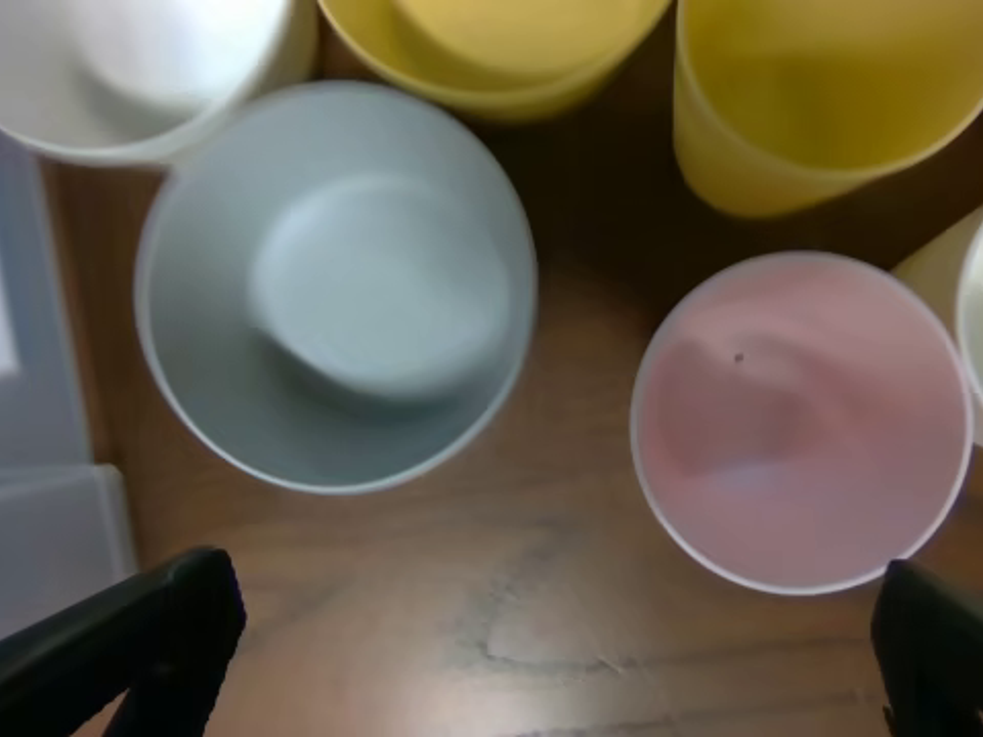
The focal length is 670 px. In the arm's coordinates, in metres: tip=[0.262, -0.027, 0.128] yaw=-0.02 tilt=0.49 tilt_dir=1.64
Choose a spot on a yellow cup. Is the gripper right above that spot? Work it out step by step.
Yellow cup: pixel (828, 84)
Going straight down, the gripper lands at: (568, 489)
Gap right in the picture ~ 0.090 m
Gap up in the picture ~ 0.140 m
Picture right, in the arm's axes = (cos(yaw), sin(yaw)) = (cos(-0.02), sin(-0.02)) = (1.000, -0.020)
Picture up, in the arm's axes = (-sin(yaw), cos(yaw)) = (0.020, 1.000)
Move = gap right * picture right + gap up * picture up = 0.090 * (1.000, -0.020) + 0.140 * (0.020, 1.000) = (0.093, 0.138) m
New position = tip + move = (0.262, -0.027) + (0.093, 0.138) = (0.355, 0.111) m
Distance to move = sqrt(0.093**2 + 0.138**2) = 0.166 m
Lined up (within 0.02 m)? 0.166 >= 0.02, so no
